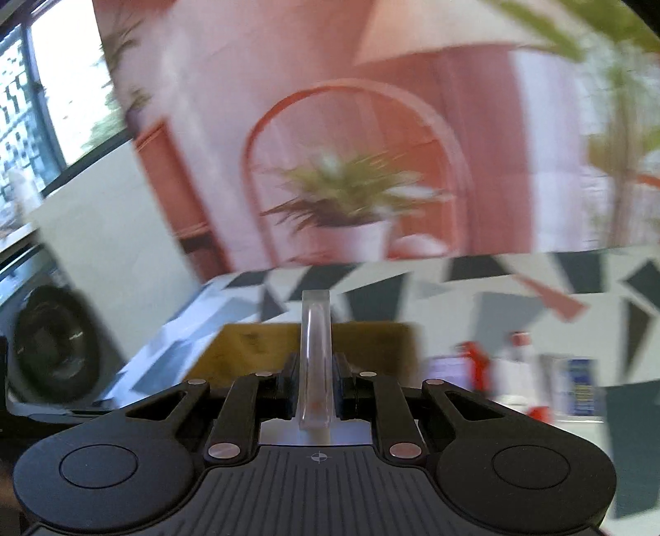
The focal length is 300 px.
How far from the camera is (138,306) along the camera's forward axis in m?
1.36

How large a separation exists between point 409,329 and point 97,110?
166.7 centimetres

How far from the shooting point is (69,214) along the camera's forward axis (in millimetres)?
1064

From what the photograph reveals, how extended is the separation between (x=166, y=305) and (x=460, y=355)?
4.590ft

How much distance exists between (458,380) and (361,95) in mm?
408

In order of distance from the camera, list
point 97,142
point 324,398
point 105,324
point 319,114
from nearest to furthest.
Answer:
1. point 324,398
2. point 319,114
3. point 97,142
4. point 105,324

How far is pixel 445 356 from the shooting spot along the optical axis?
0.33 metres

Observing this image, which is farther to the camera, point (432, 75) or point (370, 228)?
point (370, 228)

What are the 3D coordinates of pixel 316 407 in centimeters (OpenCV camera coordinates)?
(0.0, 4.7, 11.8)

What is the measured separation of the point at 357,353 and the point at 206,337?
13.80 inches

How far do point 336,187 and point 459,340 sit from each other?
0.33 m

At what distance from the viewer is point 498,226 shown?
0.43 meters

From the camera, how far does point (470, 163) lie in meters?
0.39

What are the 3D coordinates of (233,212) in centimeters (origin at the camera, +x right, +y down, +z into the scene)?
(-18.3, -17.1, 66.3)

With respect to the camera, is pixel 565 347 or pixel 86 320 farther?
pixel 86 320

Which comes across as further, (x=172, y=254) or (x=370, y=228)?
(x=172, y=254)

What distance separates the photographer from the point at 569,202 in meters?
0.35

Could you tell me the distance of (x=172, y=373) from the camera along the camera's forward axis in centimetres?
46.8

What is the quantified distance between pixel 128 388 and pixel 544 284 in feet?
2.30

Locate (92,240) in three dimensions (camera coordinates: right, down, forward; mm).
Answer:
(-1036, -225, 1152)

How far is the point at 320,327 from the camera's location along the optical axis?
0.467 ft

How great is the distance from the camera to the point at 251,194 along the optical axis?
2.017 ft

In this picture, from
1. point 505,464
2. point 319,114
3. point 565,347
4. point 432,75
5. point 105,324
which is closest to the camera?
point 505,464
